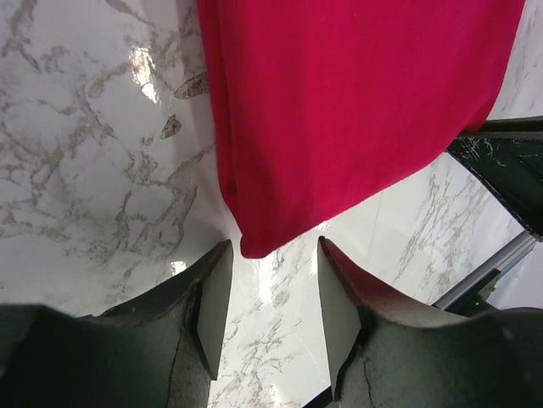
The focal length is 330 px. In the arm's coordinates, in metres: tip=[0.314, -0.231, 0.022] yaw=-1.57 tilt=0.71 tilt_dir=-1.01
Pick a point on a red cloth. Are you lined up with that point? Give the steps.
Red cloth: pixel (338, 97)
Going straight down, the gripper lands at: (255, 232)
Error right in the picture ≈ 0.028 m
Error up in the picture ≈ 0.062 m
Picture right, in the arm's axes = (cos(yaw), sin(yaw)) = (cos(-1.57), sin(-1.57)) = (0.001, -1.000)
Picture up, in the arm's axes = (-sin(yaw), cos(yaw)) = (1.000, 0.001)
Move = error right · picture right + error up · picture up = 0.028 · (0.001, -1.000) + 0.062 · (1.000, 0.001) = (0.062, -0.028) m
Target = tip + move = (0.314, -0.231) + (0.062, -0.028) = (0.376, -0.259) m
Distance to move = √(0.062² + (-0.028)²) = 0.068 m
Lined up (within 0.02 m)? 0.068 ≥ 0.02, so no
